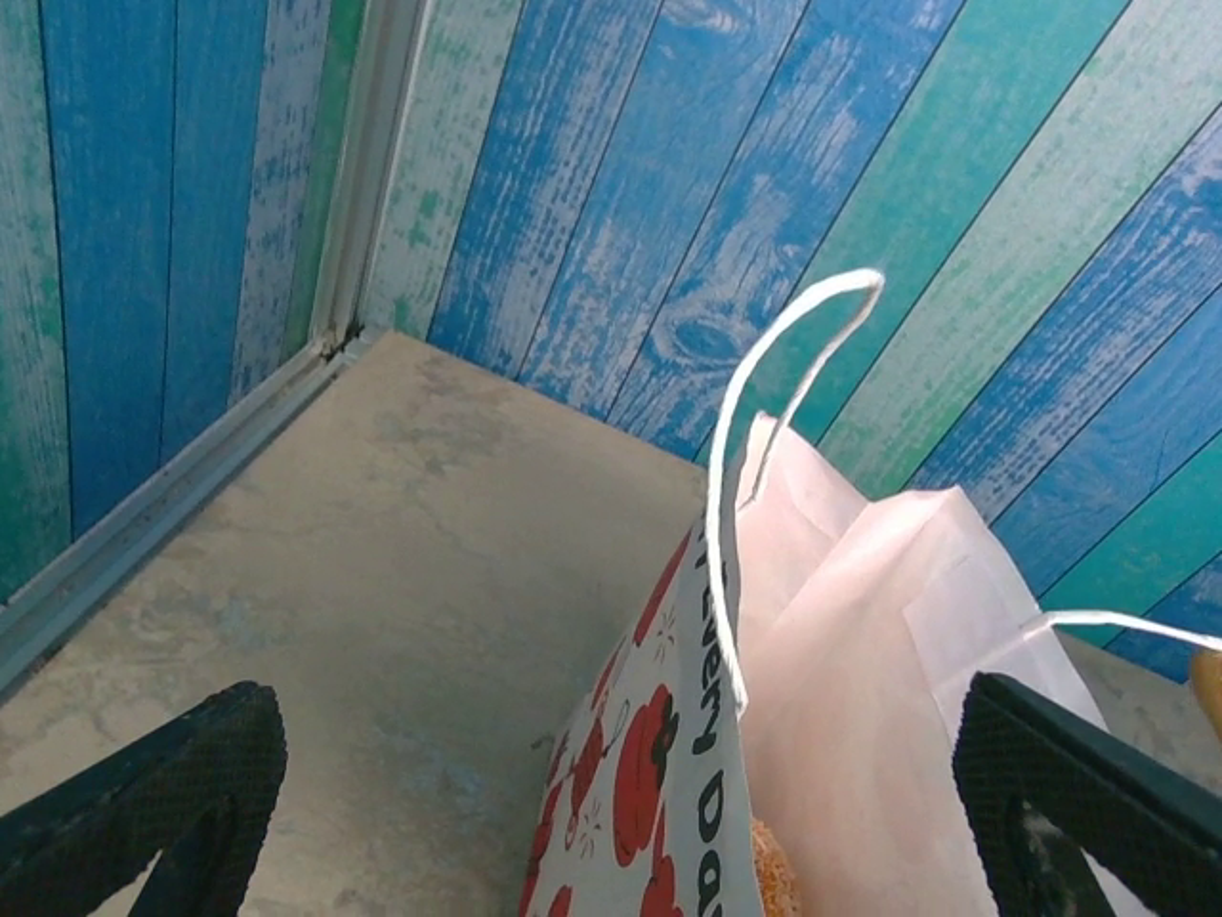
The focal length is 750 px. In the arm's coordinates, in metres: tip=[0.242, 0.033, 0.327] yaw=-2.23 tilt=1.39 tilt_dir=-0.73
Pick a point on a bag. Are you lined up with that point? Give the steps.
Bag: pixel (860, 610)
Going straight down, the gripper lands: below the image
Error right in the image: about 0.169 m
Error up in the image: about 0.171 m
Image right, in the arm's axes = (cos(yaw), sin(yaw)) = (cos(-2.23), sin(-2.23)) = (-0.612, -0.790)
Image up, in the arm's axes = (-sin(yaw), cos(yaw)) = (0.790, -0.612)
Move = error right * image right + error up * image up = 0.169 * (-0.612, -0.790) + 0.171 * (0.790, -0.612) = (0.032, -0.238) m
New position = tip + move = (0.242, 0.033) + (0.032, -0.238) = (0.274, -0.205) m
Length of the move = sqrt(0.032^2 + (-0.238)^2) = 0.240 m
Lined up (within 0.02 m)? 0.240 >= 0.02, so no
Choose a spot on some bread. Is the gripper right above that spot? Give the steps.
Bread: pixel (778, 889)
Going straight down, the gripper lands: below the image
Error right in the image: about 0.152 m
Error up in the image: about 0.078 m
Image right, in the arm's axes = (cos(yaw), sin(yaw)) = (cos(-2.23), sin(-2.23)) = (-0.612, -0.790)
Image up, in the arm's axes = (-sin(yaw), cos(yaw)) = (0.790, -0.612)
Move = error right * image right + error up * image up = 0.152 * (-0.612, -0.790) + 0.078 * (0.790, -0.612) = (-0.031, -0.168) m
New position = tip + move = (0.242, 0.033) + (-0.031, -0.168) = (0.211, -0.135) m
Length of the move = sqrt((-0.031)^2 + (-0.168)^2) = 0.171 m
Lined up (within 0.02 m)? 0.171 >= 0.02, so no
